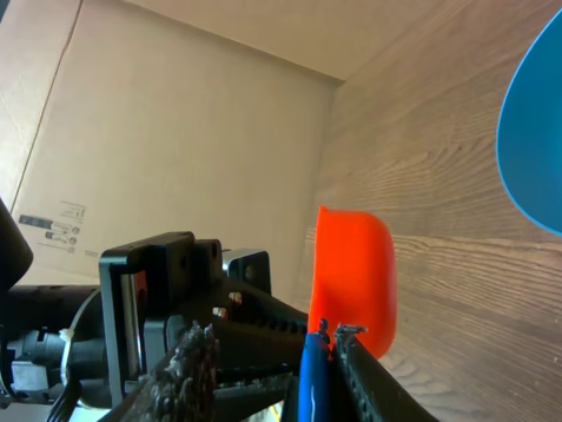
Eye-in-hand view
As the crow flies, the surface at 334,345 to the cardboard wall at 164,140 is 86.3 cm.
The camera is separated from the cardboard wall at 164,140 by 88.4 cm.
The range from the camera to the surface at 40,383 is 16.0 cm.
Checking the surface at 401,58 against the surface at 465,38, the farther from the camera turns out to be the surface at 401,58.
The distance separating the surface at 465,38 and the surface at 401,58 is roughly 18.1 cm.
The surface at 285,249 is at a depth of 98.0 cm.
